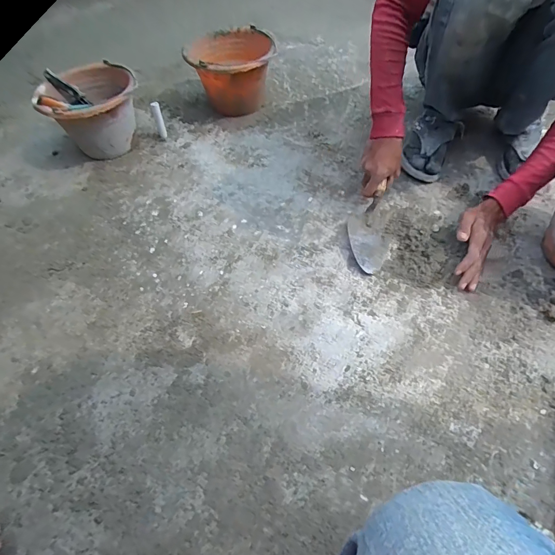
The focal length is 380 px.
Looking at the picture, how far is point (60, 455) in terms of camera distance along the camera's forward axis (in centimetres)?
62.7

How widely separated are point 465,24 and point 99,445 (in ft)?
3.153

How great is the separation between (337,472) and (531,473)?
0.278 metres

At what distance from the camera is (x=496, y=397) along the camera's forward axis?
2.040 feet

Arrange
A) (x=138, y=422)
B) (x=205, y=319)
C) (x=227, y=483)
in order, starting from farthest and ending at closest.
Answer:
(x=205, y=319) → (x=138, y=422) → (x=227, y=483)

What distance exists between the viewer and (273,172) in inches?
39.55

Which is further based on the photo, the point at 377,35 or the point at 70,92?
the point at 70,92

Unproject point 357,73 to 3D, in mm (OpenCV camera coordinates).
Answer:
(265, -678, 1271)

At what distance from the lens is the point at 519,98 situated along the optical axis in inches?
32.79

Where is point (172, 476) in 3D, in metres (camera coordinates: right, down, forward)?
(-0.161, 0.307, 0.588)

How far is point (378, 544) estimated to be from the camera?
21.9 cm

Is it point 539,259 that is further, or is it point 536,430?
point 539,259

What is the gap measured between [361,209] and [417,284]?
0.752 feet

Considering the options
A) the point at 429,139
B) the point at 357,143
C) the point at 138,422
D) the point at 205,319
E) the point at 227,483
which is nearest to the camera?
the point at 227,483

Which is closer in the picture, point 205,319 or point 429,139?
point 205,319

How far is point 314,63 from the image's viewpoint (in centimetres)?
135.4

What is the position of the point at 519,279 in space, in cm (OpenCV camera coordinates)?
(48.0, 0.5, 75.6)

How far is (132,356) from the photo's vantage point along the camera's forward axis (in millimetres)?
724

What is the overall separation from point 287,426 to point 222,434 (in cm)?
10.5

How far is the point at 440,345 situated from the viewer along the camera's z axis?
0.684 meters

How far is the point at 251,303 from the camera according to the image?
0.758 metres

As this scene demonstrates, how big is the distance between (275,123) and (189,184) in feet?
1.094

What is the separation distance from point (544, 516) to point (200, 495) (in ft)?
1.582
